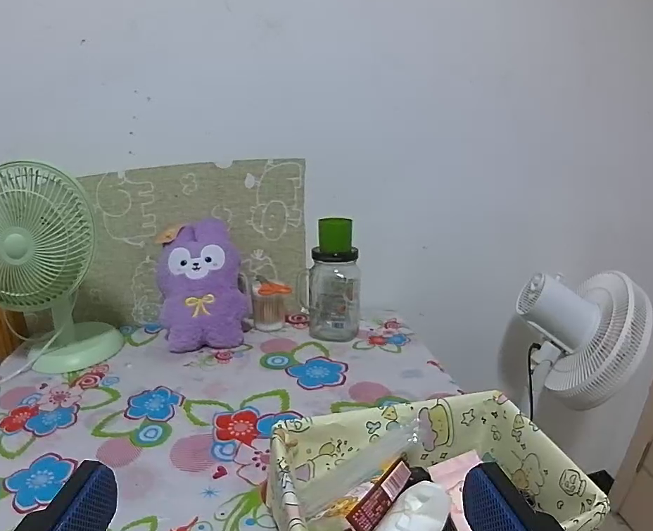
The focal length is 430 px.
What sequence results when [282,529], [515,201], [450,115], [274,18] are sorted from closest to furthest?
[282,529] < [274,18] < [450,115] < [515,201]

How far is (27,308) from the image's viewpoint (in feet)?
1.661

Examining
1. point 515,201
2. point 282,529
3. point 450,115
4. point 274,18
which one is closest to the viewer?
point 282,529

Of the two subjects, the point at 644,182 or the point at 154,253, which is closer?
the point at 154,253

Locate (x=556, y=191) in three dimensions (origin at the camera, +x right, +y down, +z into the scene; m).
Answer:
(0.498, -0.179, 0.842)

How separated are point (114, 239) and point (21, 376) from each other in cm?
29.1

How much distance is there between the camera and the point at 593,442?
106.1 cm

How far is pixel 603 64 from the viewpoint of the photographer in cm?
79.0

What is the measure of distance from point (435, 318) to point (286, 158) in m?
0.426

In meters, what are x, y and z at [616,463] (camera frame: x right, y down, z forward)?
(1.003, 0.599, 1.110)

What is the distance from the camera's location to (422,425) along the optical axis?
12.46 inches

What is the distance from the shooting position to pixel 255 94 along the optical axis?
70.2 cm

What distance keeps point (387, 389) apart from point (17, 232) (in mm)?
523

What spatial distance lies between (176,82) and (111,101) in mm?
117

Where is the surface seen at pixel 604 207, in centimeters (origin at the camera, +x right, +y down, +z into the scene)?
(65.6, -16.6, 87.1)

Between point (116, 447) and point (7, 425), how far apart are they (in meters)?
0.178

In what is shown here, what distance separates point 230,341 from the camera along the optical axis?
643 millimetres

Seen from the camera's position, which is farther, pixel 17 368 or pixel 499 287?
pixel 499 287

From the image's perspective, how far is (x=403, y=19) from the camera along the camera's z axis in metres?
0.712

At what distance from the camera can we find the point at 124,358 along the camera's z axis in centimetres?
60.4

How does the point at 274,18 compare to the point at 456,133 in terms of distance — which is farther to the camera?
the point at 456,133

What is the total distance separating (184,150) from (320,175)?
0.238m

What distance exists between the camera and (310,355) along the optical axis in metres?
0.620
